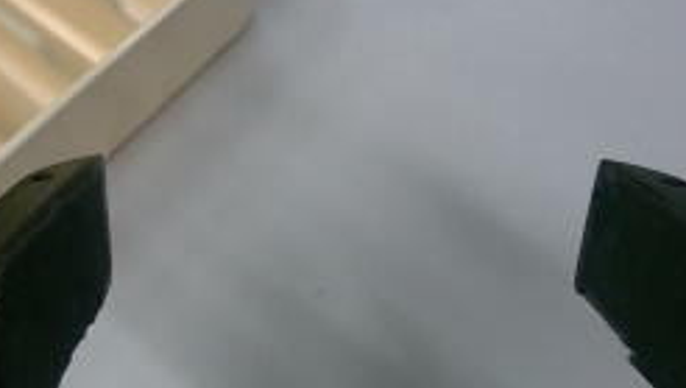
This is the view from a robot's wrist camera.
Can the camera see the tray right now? yep
